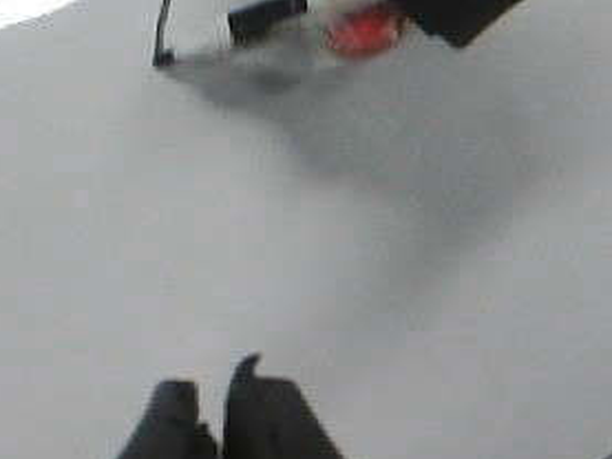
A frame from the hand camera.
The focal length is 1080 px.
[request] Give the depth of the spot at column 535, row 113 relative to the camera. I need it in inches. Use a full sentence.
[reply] The spot at column 535, row 113 has a depth from the camera of 18.2 in.
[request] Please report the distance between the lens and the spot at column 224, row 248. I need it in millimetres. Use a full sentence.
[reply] The spot at column 224, row 248 sits 396 mm from the camera.
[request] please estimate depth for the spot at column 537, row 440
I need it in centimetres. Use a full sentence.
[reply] Relative to the camera, the spot at column 537, row 440 sits at a depth of 47.2 cm.
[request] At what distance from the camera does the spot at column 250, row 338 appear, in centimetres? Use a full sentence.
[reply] The spot at column 250, row 338 sits 40.3 cm from the camera.
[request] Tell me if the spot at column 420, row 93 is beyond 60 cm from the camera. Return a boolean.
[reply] false
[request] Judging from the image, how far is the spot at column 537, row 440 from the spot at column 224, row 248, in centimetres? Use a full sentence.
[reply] The distance separating the spot at column 537, row 440 and the spot at column 224, row 248 is roughly 17.1 cm.
